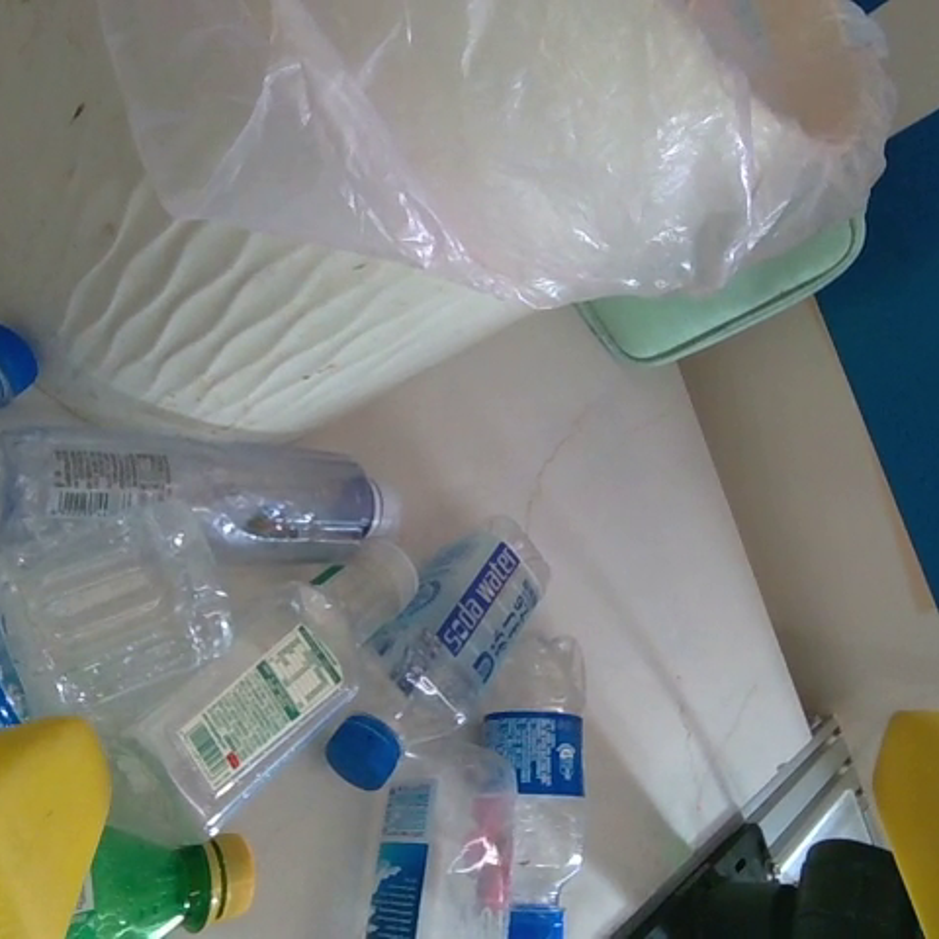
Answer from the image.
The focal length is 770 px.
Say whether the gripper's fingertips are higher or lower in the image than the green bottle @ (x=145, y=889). higher
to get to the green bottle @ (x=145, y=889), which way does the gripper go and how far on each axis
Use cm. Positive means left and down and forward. (11.3, 16.7, 10.0)
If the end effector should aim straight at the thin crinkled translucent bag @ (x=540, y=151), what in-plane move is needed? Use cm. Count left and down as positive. (-1.2, -6.2)
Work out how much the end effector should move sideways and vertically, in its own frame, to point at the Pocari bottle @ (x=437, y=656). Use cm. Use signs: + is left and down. (2.1, 17.0)
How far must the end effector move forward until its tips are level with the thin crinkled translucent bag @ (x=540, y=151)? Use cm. 11.0
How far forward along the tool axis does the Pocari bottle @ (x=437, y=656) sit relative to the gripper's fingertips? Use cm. 22.6
